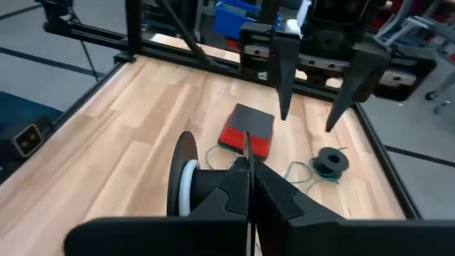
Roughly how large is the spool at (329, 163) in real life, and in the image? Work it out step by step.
Real size ≈ 6.9 cm
Edges: (320, 175), (340, 151)
Apparent size = √((340 - 320)² + (175 - 151)²) = 31 px
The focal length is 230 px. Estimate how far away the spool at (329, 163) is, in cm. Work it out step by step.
Distance = focal length × real size / apparent size = 230 × 6.9 / 31 = 51.2 cm
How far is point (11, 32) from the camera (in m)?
1.975
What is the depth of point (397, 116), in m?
2.383
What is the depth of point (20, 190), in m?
0.347
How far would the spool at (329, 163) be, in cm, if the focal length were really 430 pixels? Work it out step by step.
Distance = focal length × real size / apparent size = 430 × 6.9 / 31 = 95.7 cm
